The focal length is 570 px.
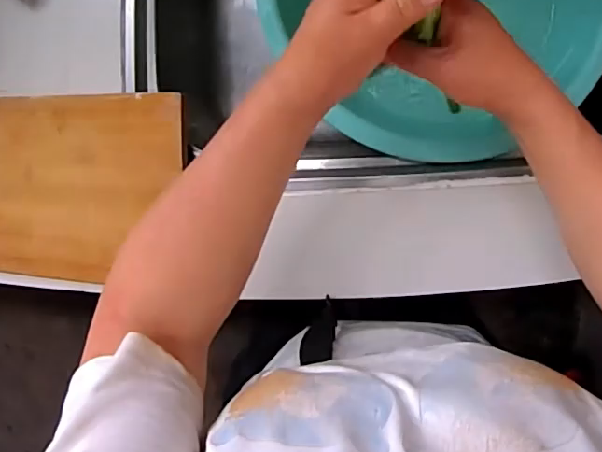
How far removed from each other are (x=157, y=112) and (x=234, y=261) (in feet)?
0.778

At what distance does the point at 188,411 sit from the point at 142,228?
0.117 m

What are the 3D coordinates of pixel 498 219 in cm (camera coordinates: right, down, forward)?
(18.9, -0.2, 52.9)

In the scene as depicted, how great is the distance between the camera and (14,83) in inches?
22.82

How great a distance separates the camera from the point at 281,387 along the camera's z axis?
332mm

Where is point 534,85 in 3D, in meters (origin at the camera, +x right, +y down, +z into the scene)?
(0.161, -0.093, 0.361)

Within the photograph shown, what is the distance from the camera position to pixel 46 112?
562mm

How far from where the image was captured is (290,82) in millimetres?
337

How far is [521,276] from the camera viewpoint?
21.48 inches

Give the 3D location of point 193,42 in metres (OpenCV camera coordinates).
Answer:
(-0.149, -0.241, 0.733)

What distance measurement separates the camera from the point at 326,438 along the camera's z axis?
11.22 inches

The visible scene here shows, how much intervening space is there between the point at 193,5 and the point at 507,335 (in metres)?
1.085

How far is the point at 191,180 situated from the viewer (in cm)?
35.5

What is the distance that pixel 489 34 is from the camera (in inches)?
14.07

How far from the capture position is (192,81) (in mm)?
755

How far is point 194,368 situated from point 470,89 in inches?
10.58
